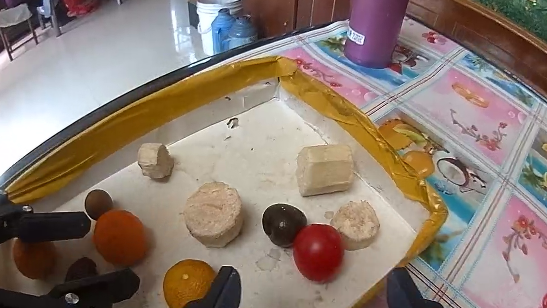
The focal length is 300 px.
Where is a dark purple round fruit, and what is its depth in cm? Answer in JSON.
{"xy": [284, 225], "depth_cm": 17.4}
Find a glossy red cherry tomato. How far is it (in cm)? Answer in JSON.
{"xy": [318, 252], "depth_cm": 16.0}
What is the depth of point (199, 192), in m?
0.172
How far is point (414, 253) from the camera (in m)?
0.153
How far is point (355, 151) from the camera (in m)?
0.219
